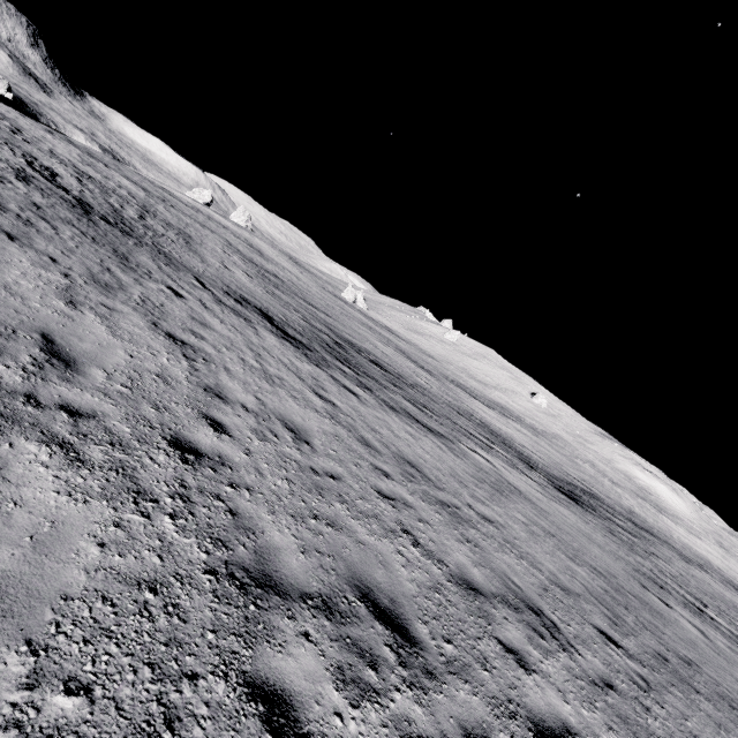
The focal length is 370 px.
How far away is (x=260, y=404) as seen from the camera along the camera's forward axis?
7.96 metres

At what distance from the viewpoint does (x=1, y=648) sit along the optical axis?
7.68 ft

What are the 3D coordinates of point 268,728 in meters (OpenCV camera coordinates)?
(-0.77, 2.74, 2.81)

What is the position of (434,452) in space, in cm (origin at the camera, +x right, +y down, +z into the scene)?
(230, 295, 1301)

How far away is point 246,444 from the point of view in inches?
244

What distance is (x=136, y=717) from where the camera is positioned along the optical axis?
2.43m

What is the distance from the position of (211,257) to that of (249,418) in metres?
19.1

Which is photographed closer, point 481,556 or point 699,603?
point 481,556

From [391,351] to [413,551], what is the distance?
3303 centimetres

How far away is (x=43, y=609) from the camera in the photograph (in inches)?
104

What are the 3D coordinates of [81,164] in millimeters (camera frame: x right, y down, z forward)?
(-18542, -13191, 23781)

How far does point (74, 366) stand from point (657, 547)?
35081mm

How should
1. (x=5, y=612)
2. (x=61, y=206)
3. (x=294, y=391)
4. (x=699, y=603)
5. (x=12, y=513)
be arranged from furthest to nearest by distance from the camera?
(x=699, y=603), (x=61, y=206), (x=294, y=391), (x=12, y=513), (x=5, y=612)

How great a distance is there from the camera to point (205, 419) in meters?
6.15

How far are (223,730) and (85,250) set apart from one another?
11512 mm

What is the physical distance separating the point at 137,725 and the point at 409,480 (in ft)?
24.0

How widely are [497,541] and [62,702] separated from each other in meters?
8.72

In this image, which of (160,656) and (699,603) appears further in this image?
(699,603)

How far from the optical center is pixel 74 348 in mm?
5695

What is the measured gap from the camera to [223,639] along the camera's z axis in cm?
319

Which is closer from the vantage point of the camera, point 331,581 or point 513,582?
point 331,581

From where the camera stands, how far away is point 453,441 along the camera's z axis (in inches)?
665

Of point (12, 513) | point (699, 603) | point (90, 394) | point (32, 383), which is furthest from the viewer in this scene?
point (699, 603)
